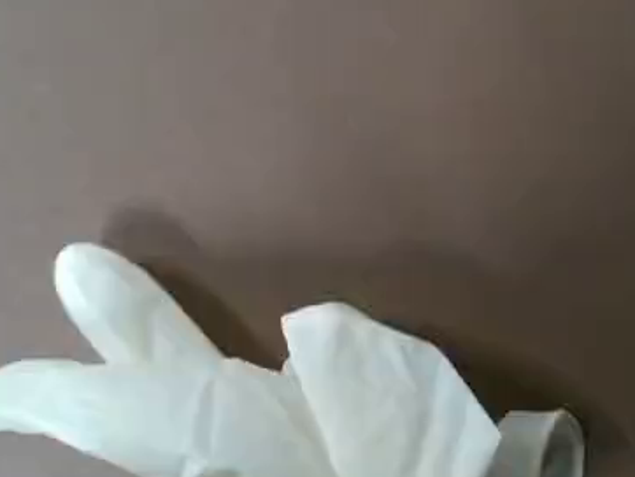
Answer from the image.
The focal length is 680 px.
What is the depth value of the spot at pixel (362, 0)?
0.145 m.
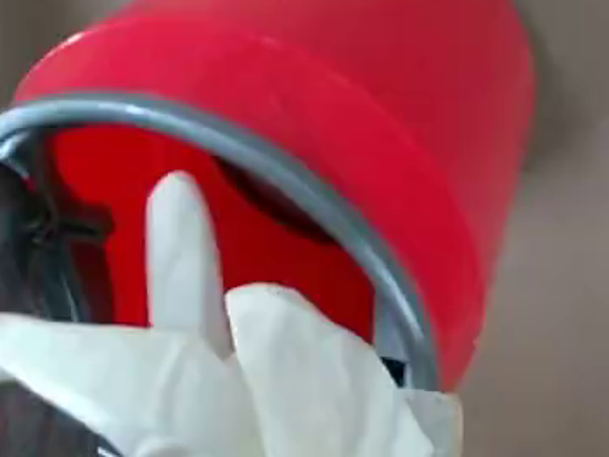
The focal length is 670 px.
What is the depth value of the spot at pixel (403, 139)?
0.175 m.
